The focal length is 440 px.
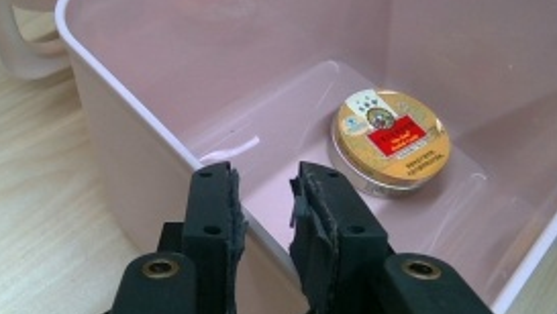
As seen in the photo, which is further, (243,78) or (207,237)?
(243,78)

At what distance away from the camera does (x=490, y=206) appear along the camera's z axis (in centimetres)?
28.8

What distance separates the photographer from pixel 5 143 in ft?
0.798

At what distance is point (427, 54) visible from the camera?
292 millimetres

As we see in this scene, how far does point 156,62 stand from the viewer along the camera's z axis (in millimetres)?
205

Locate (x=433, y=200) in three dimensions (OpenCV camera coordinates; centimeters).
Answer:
(9.4, 2.7, 28.2)

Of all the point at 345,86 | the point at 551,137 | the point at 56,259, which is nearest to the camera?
the point at 56,259

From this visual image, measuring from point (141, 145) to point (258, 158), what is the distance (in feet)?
0.475

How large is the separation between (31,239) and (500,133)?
10.83 inches

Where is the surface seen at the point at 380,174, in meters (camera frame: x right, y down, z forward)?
(0.056, 0.010, 0.254)

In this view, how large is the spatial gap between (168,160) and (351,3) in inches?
8.61

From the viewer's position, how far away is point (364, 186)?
0.263 metres

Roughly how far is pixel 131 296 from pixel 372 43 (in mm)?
285

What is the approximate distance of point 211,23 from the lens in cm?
21.7

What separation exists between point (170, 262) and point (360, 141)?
206 millimetres

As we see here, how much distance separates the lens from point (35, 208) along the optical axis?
22.5 cm

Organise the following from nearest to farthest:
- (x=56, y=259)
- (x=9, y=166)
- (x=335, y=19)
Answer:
1. (x=56, y=259)
2. (x=9, y=166)
3. (x=335, y=19)

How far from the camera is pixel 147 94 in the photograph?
0.708 feet

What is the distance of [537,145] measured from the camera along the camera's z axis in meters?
0.267

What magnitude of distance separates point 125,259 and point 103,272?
0.041 feet

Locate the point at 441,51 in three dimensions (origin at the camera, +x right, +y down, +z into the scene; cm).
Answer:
(9.8, -6.3, 28.4)

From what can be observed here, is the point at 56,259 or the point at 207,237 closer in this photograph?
the point at 207,237

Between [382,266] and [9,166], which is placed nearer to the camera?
[382,266]
